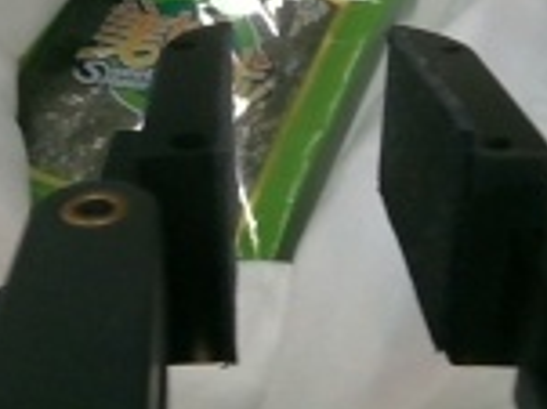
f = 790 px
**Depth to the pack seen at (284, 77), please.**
About 24.2 centimetres.

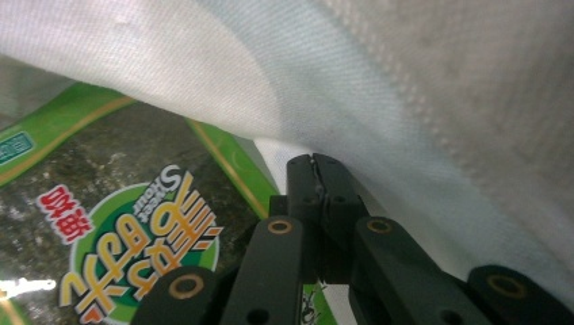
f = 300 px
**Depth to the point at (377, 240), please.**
About 6.7 centimetres.

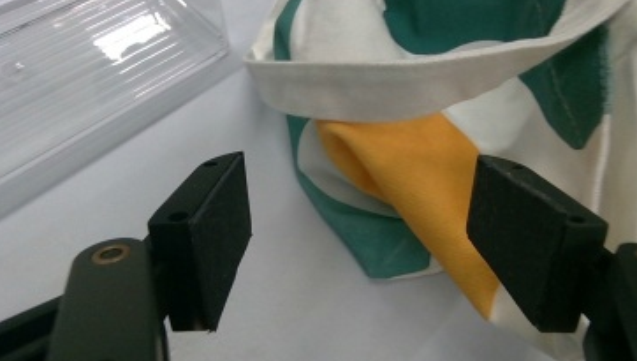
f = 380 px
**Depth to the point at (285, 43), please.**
About 21.6 centimetres.

